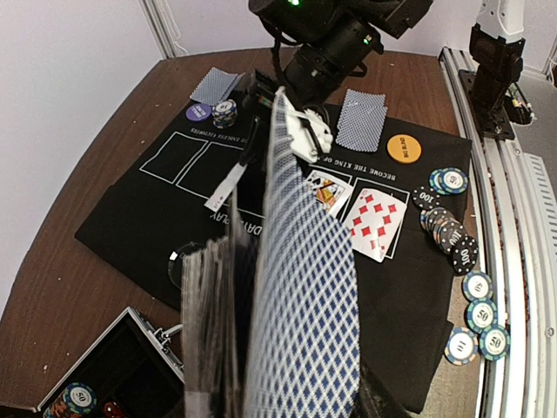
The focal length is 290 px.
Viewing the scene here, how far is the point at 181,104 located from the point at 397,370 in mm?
560

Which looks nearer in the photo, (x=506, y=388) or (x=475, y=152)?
(x=506, y=388)

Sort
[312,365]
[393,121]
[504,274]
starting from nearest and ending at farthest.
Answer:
[312,365], [504,274], [393,121]

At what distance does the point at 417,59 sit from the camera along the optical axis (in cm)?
51.8

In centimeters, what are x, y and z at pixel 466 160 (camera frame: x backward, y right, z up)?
(-34.6, 24.6, 7.8)

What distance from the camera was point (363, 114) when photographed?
404 mm

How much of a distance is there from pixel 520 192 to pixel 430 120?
179 mm

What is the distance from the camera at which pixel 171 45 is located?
2.260 ft

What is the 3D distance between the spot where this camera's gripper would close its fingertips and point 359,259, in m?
0.23

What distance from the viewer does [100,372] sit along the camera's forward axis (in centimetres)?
25.4

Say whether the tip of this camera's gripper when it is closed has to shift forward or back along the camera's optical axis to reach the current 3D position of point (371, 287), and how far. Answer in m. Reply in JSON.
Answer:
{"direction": "forward", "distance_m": 0.194}

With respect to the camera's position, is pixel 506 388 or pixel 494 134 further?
pixel 494 134

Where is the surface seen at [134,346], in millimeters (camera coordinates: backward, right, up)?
(-266, -165, -139)

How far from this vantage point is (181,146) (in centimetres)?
43.9

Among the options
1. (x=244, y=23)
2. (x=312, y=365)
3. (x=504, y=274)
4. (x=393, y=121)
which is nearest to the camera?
(x=312, y=365)

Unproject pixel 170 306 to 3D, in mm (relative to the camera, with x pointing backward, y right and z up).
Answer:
(-309, -135, -103)

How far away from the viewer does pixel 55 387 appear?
232mm

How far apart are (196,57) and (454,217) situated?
678 millimetres

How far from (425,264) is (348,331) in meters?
0.26

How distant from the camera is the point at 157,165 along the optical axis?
0.41 m

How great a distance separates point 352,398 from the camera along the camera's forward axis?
0.213ft

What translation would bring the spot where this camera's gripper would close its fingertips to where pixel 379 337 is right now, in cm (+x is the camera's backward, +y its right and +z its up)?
(-16.3, 8.9, -6.3)

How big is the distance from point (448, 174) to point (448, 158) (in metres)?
0.03

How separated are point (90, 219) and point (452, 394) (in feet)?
1.66

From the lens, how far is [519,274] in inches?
10.48

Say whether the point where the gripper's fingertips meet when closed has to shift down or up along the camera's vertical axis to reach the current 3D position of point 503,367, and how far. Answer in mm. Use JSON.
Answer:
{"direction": "down", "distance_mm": 105}
